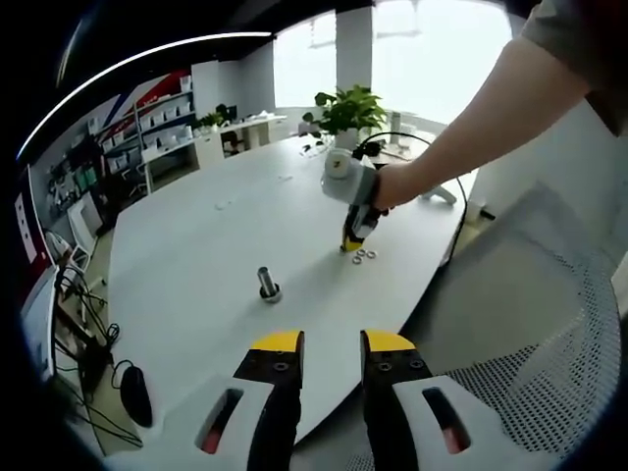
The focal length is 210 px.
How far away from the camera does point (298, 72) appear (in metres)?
3.01

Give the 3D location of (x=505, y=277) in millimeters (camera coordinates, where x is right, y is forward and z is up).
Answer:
(227, 192, -48)

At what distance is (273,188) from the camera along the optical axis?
2.162 feet

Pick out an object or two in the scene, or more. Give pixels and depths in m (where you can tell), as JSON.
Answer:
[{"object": "green potted plant", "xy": [345, 111], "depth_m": 0.842}, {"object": "upright silver threaded stud", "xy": [268, 285], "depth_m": 0.301}, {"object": "large white table", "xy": [196, 246], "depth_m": 0.436}, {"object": "white mesh chair", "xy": [549, 335]}]

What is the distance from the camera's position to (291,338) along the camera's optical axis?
0.10 metres

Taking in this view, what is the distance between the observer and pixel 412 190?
259 mm

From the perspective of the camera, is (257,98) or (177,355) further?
(257,98)

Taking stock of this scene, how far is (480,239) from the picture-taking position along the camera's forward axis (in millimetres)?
302

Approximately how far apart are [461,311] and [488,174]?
2.30 m

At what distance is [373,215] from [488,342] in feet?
0.79

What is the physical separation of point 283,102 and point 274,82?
0.58 m

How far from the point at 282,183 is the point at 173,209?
427mm

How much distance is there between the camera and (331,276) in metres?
0.37

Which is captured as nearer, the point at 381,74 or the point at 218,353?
the point at 218,353

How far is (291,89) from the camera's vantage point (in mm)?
3332

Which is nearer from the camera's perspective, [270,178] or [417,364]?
[417,364]

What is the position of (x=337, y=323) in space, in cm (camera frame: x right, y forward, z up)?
(1.2, 29.2, -12.5)

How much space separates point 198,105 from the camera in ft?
12.04
